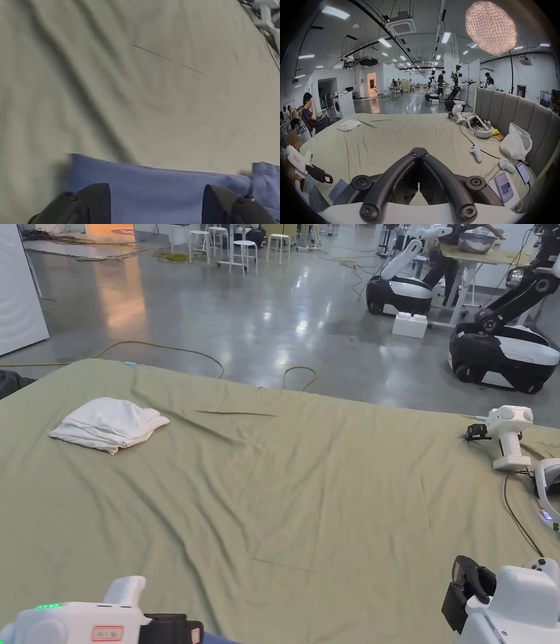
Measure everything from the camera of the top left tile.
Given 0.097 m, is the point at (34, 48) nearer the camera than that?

no

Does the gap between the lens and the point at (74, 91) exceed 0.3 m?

no

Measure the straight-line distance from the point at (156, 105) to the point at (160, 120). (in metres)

0.02 m

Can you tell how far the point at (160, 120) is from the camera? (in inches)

10 in

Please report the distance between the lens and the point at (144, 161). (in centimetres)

22 cm

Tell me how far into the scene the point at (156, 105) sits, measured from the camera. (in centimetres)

27 cm

